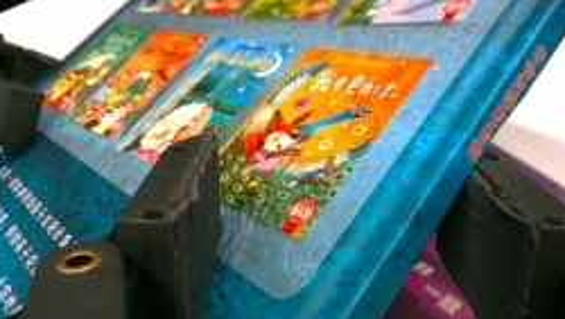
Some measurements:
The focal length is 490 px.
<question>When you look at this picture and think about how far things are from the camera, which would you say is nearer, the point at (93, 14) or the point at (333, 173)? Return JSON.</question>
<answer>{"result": "point at (333, 173)"}</answer>
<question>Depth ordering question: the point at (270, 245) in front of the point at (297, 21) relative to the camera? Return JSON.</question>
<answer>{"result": true}</answer>
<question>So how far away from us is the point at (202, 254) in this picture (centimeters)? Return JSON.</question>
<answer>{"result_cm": 8.0}</answer>
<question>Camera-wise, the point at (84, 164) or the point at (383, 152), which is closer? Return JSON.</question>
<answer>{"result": "point at (383, 152)"}</answer>
